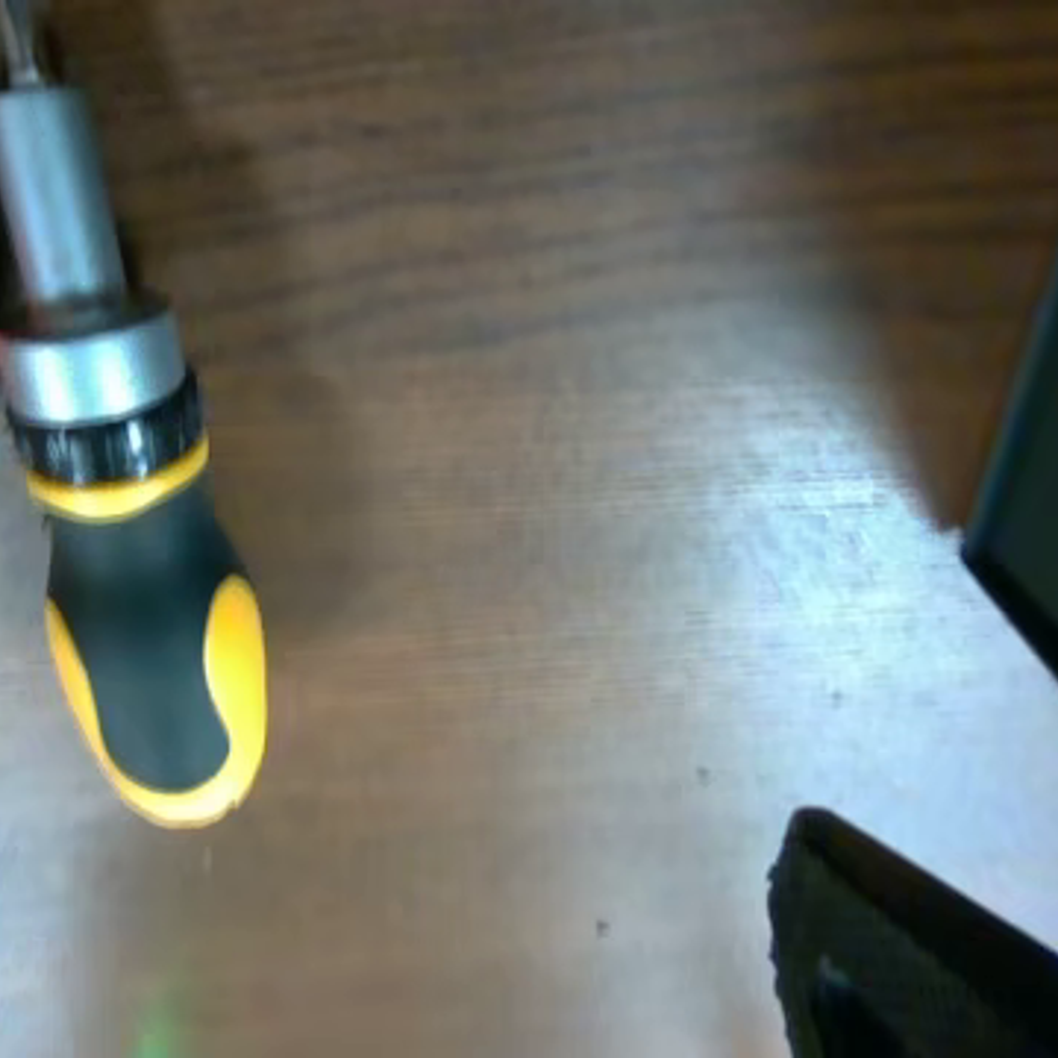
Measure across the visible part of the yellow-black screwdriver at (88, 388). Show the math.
Actual size ≈ 9.7 cm
Edges: (6, 86), (207, 820)
Size in pixels = √((207 - 6)² + (820 - 86)²) = 761 px
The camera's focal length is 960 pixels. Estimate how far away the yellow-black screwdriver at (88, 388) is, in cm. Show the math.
Distance from the camera = focal length · actual size / size in pixels = 960 · 9.7 / 761 = 12.2 cm
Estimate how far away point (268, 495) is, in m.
0.15
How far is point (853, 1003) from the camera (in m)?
0.08
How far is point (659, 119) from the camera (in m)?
0.12
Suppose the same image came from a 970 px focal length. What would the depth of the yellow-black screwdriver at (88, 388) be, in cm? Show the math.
Distance from the camera = focal length · actual size / size in pixels = 970 · 9.7 / 761 = 12.4 cm
